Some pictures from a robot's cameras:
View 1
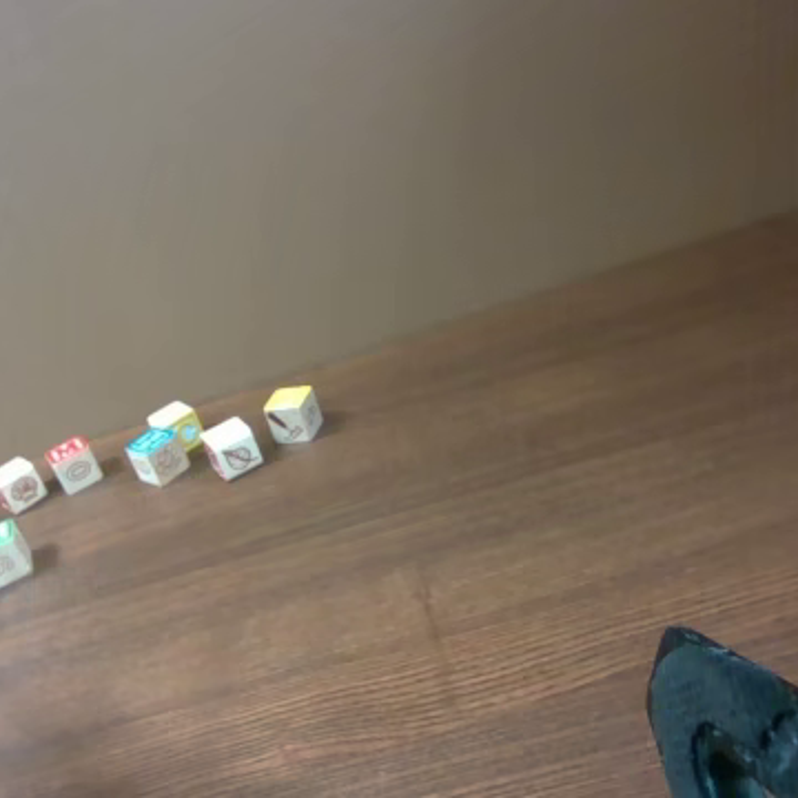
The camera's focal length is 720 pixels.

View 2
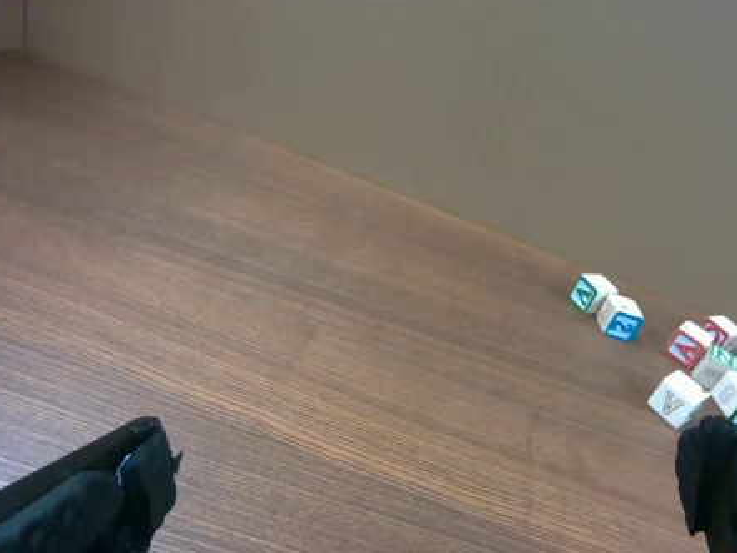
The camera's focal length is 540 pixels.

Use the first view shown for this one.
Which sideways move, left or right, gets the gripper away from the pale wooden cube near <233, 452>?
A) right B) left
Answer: A)
